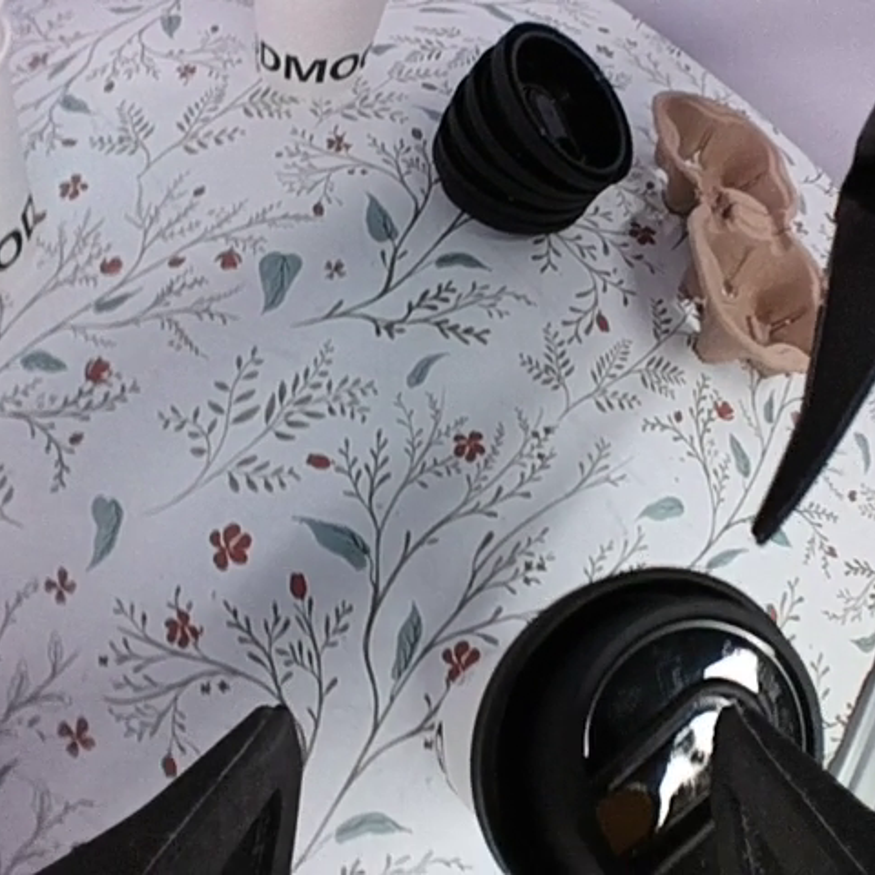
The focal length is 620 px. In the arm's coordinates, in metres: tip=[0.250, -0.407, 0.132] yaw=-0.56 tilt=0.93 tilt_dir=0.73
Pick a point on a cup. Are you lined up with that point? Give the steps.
Cup: pixel (312, 41)
Where the gripper would land, going straight down: (467, 735)
Error right in the picture: about -0.076 m
Error up in the picture: about 0.303 m
Picture right, in the arm's axes = (cos(yaw), sin(yaw)) = (cos(-0.56), sin(-0.56)) = (0.847, -0.531)
Picture up, in the arm's axes = (-sin(yaw), cos(yaw)) = (0.531, 0.847)
Move = error right * picture right + error up * picture up = -0.076 * (0.847, -0.531) + 0.303 * (0.531, 0.847) = (0.097, 0.297) m
Target = tip + move = (0.250, -0.407) + (0.097, 0.297) = (0.347, -0.110) m
Distance to move = sqrt(0.097^2 + 0.297^2) = 0.312 m
Lined up (within 0.02 m)? 0.312 >= 0.02, so no
